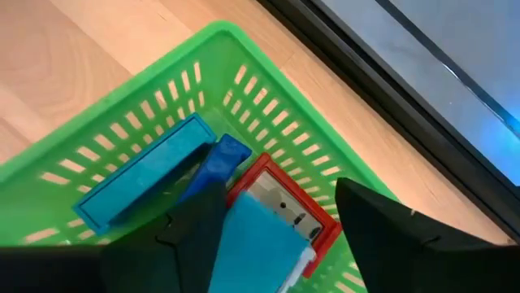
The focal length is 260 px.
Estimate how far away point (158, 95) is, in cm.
10.8
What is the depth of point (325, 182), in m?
0.132
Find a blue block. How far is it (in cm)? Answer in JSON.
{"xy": [118, 191], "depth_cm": 10.6}
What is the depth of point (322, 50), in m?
0.183
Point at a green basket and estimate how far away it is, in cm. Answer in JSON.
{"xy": [215, 78], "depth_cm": 12.6}
